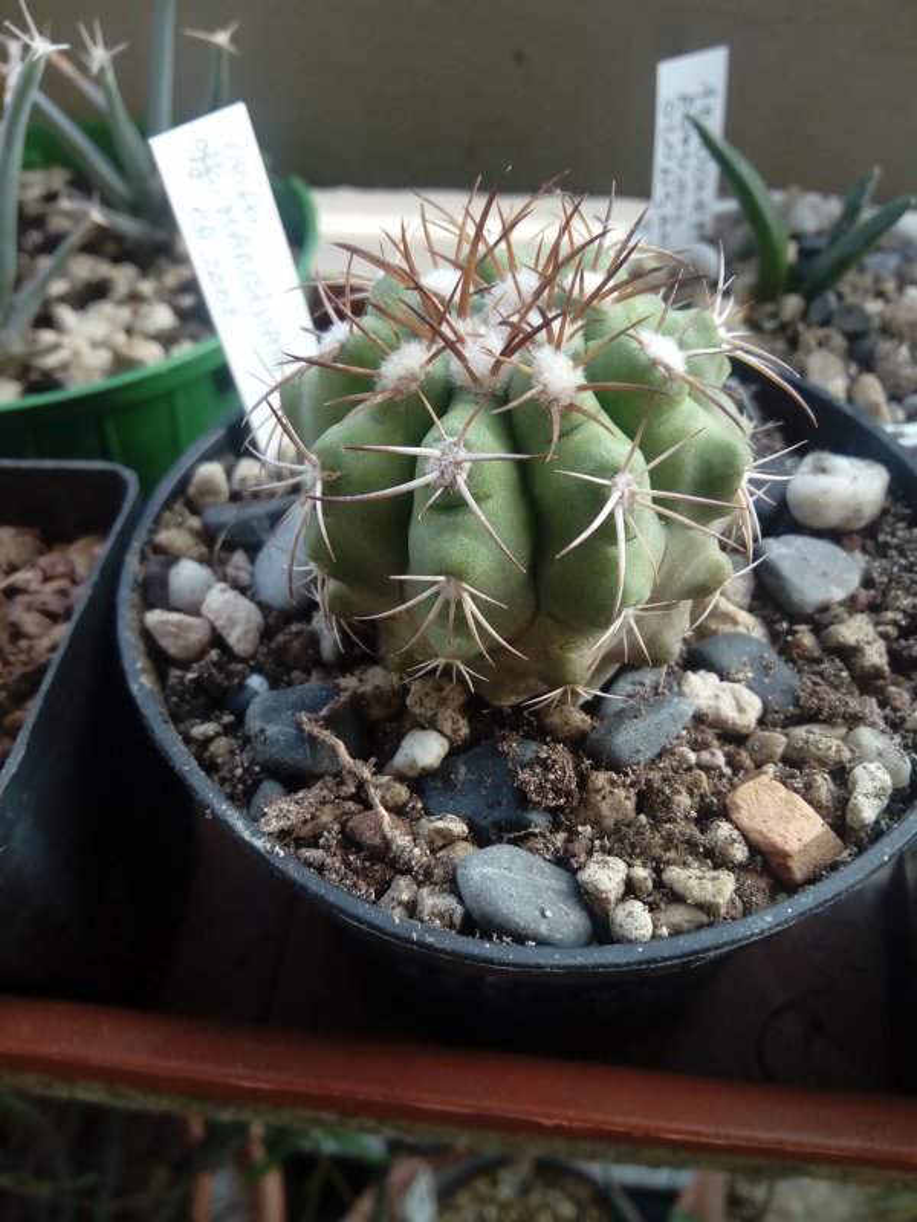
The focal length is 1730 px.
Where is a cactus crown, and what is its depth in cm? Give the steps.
Pixel: (521, 449)
Opposite edges: (494, 193), (540, 697)
Apparent span = √((540 − 494)² + (697 − 193)²) = 506 px
Physical span ≈ 6.0 cm
Distance = focal length × physical span / apparent span = 1730 × 6.0 / 506 = 20.5 cm
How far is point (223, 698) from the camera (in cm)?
24.2
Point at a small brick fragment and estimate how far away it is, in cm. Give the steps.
Pixel: (783, 830)
Opposite edges: (738, 787), (824, 866)
Apparent span = √((824 − 738)² + (866 − 787)²) = 117 px
Physical span ≈ 1.5 cm
Distance = focal length × physical span / apparent span = 1730 × 1.5 / 117 = 22.2 cm
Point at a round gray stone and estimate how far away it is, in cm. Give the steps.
Pixel: (523, 897)
Opposite edges: (459, 865), (592, 932)
Apparent span = √((592 − 459)² + (932 − 865)²) = 149 px
Physical span ≈ 1.8 cm
Distance = focal length × physical span / apparent span = 1730 × 1.8 / 149 = 20.9 cm
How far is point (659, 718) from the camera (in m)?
0.22
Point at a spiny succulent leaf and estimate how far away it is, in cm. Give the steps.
Pixel: (754, 211)
Opposite edges: (699, 119), (783, 289)
Apparent span = √((783 − 699)² + (289 − 119)²) = 190 px
Physical span ≈ 3.3 cm
Distance = focal length × physical span / apparent span = 1730 × 3.3 / 190 = 30.0 cm
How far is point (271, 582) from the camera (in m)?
0.25
